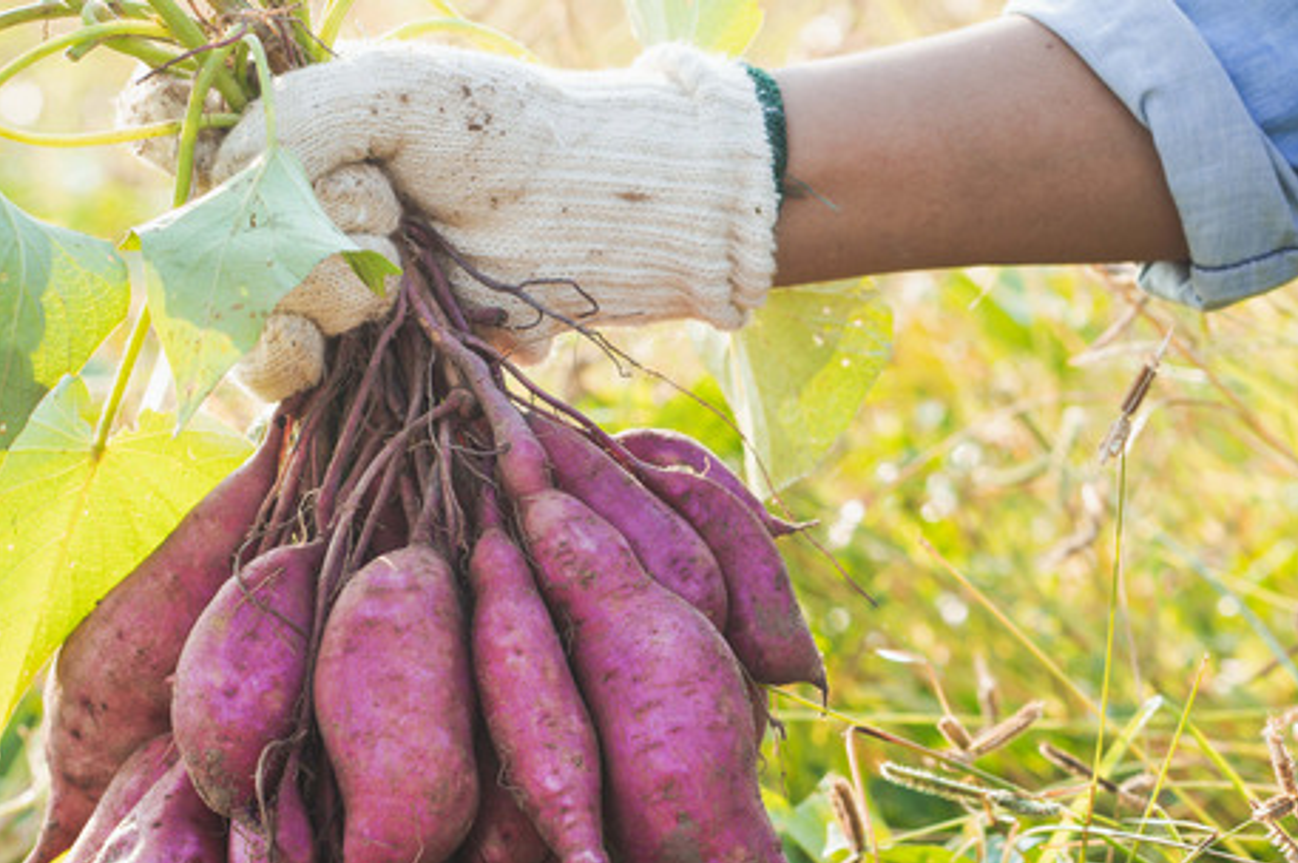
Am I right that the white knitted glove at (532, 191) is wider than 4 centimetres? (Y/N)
Y.
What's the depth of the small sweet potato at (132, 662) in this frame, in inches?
22.7 inches.
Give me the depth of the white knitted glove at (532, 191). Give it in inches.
25.3 inches.
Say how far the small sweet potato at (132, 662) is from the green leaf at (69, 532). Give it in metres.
0.041 metres.
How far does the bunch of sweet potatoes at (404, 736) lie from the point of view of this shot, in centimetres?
52.0 centimetres.
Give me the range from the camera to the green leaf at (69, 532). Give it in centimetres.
57.5 centimetres.
